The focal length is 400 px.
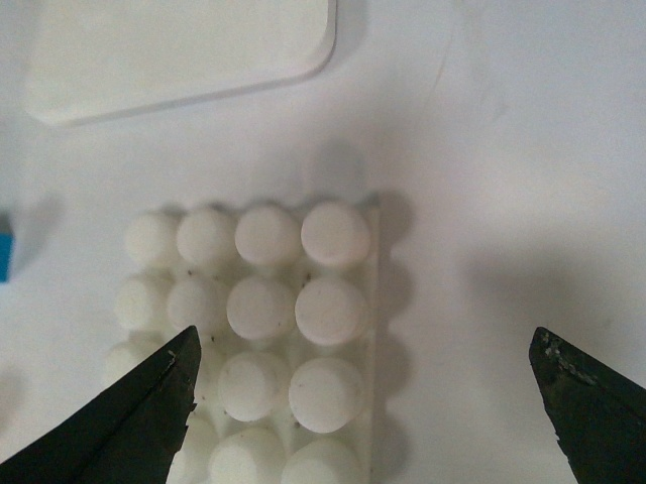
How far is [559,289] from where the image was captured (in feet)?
0.505

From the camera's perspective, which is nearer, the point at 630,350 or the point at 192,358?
the point at 192,358

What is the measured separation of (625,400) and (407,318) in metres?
0.100

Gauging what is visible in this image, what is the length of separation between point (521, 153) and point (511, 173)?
0.034 feet

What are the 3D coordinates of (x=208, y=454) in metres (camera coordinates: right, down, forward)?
(-0.047, 0.085, 0.164)

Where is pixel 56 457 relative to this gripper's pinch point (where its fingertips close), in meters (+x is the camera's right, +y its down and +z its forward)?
(-0.049, 0.010, -0.039)

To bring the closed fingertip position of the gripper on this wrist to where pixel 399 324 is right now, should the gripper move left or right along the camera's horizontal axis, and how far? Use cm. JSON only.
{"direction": "right", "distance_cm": 2.4}

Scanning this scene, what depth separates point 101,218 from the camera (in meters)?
0.240

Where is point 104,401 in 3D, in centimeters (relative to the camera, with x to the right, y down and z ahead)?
(-4.0, 2.9, 7.4)

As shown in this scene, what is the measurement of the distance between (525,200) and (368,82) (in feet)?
0.330

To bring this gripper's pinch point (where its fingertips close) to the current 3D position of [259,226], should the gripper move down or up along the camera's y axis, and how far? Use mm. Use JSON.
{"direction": "up", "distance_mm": 32}

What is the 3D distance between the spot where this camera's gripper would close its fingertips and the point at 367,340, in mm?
75

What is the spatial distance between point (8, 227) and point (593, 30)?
1.155 ft

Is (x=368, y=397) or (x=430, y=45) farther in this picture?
(x=430, y=45)

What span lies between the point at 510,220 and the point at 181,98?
18.9 cm

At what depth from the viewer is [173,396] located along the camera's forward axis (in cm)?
8.7

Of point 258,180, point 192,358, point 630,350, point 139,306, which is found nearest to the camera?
point 192,358

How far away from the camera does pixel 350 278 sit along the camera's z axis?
17.9 centimetres

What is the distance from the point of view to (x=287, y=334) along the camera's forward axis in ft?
0.561

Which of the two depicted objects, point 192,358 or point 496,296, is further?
point 496,296

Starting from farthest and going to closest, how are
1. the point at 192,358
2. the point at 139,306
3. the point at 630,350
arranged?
the point at 139,306 → the point at 630,350 → the point at 192,358

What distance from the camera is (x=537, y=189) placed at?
0.550 feet

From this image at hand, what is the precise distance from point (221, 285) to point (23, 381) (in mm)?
152

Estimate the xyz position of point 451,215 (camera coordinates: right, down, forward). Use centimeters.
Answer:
(5.6, -1.4, 17.7)

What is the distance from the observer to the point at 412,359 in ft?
0.545

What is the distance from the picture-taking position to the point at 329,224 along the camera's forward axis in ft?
0.547

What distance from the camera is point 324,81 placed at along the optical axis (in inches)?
8.67
